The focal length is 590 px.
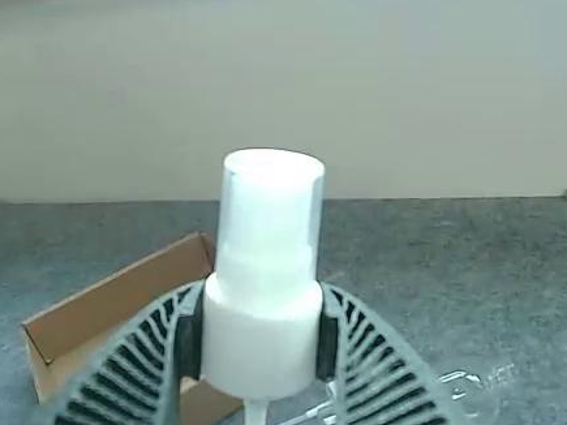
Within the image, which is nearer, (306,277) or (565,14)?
(306,277)

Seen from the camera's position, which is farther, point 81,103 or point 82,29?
point 81,103

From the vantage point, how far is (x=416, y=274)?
17.49 inches

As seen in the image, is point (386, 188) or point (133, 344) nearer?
point (133, 344)

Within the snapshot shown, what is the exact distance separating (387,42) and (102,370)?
0.410 meters

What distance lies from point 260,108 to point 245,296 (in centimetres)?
43.6

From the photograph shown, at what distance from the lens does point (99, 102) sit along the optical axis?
59.5 centimetres

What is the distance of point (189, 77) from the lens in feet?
1.774

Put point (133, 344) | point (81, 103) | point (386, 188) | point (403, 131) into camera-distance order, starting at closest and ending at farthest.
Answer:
point (133, 344) < point (403, 131) < point (386, 188) < point (81, 103)

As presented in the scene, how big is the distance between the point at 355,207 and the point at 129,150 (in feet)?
0.829

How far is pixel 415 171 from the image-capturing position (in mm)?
519

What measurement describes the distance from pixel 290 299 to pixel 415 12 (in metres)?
0.375

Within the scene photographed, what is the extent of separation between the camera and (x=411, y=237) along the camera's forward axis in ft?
1.578

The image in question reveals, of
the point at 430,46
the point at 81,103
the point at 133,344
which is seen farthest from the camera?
the point at 81,103

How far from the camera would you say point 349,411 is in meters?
0.093

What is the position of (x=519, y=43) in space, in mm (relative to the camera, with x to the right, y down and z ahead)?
(172, -123, 425)

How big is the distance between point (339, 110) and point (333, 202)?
90mm

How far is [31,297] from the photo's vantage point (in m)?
0.544

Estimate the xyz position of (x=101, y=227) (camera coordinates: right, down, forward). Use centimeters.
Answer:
(-19.1, 1.6, 61.9)

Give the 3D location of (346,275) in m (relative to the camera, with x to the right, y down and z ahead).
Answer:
(0.049, 0.049, 0.462)

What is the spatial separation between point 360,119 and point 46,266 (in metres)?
0.336

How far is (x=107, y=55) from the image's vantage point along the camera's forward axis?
1.827 feet

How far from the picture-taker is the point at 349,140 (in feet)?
1.714
